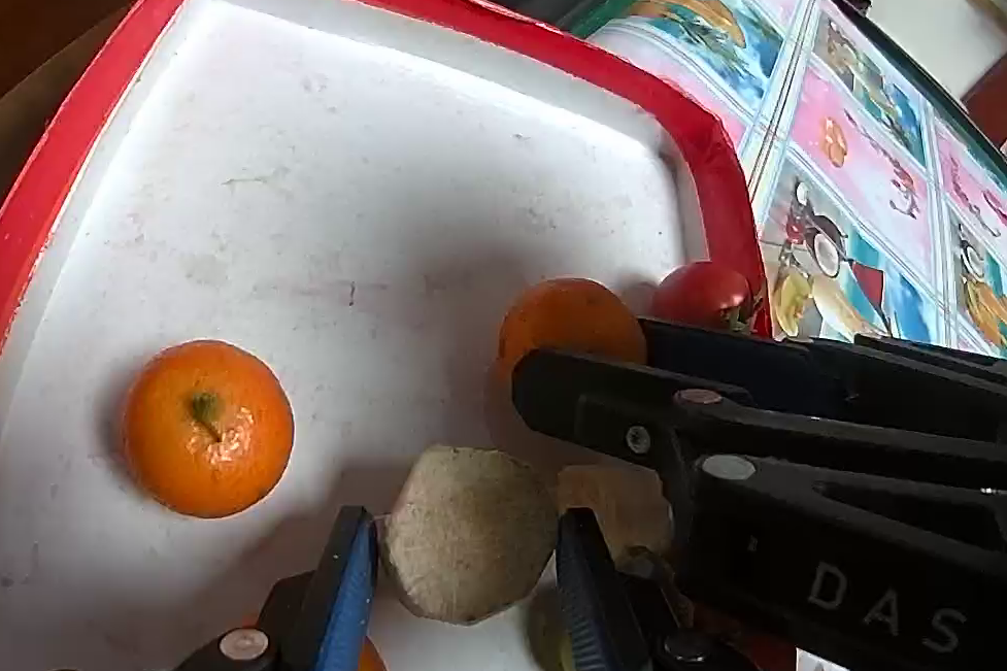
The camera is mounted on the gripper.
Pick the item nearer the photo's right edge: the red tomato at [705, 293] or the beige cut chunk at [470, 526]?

the red tomato

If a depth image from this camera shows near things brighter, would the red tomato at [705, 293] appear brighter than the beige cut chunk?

no

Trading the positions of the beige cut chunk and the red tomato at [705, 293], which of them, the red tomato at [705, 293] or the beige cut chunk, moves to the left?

the red tomato

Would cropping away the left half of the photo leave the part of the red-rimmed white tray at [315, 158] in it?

no

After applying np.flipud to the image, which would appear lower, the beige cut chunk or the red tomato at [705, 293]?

the red tomato

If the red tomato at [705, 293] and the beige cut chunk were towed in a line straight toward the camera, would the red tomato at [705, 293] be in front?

no

